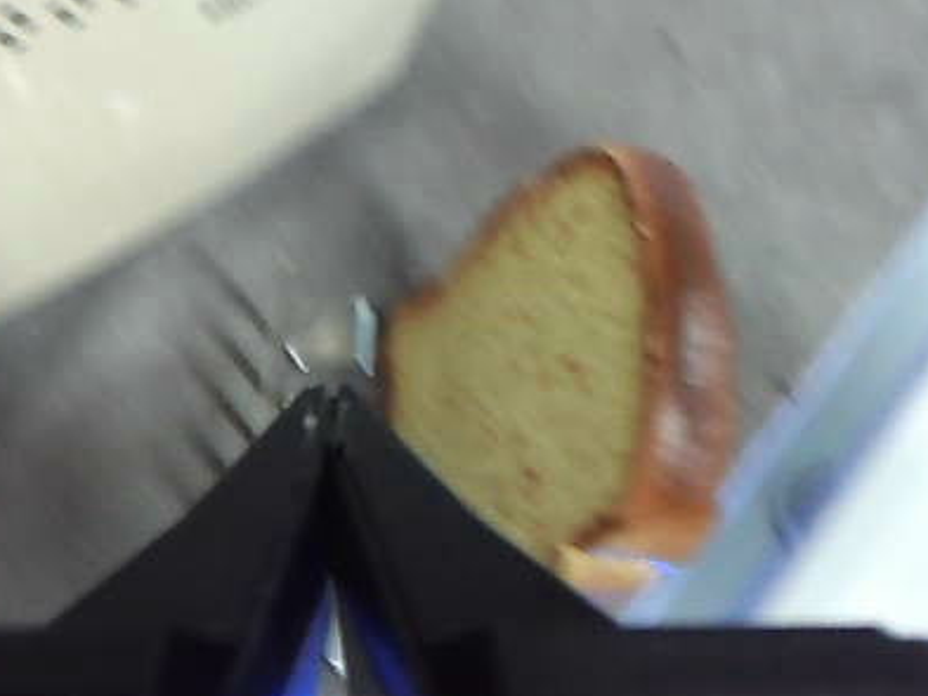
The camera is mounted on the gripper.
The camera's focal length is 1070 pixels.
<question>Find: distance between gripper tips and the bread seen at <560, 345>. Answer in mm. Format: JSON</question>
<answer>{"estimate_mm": 131}</answer>
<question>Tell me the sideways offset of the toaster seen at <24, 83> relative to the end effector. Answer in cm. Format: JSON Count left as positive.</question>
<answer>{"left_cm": 6.5}</answer>
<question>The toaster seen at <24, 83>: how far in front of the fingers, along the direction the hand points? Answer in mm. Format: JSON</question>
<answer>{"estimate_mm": 111}</answer>
